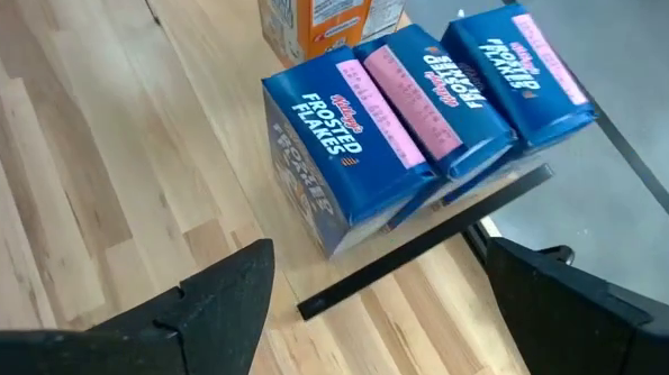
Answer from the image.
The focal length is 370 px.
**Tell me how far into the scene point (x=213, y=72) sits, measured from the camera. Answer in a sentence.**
The camera sees point (x=213, y=72) at a depth of 288 mm.

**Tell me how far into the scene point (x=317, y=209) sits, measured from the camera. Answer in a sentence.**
The camera sees point (x=317, y=209) at a depth of 184 mm.

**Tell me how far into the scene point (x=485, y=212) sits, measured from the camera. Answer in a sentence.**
The camera sees point (x=485, y=212) at a depth of 240 mm.

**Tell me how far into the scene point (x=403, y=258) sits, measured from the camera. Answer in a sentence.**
The camera sees point (x=403, y=258) at a depth of 226 mm.

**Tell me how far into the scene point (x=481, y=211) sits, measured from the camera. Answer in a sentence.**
The camera sees point (x=481, y=211) at a depth of 241 mm.

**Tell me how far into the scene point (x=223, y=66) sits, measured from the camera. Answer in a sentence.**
The camera sees point (x=223, y=66) at a depth of 291 mm.

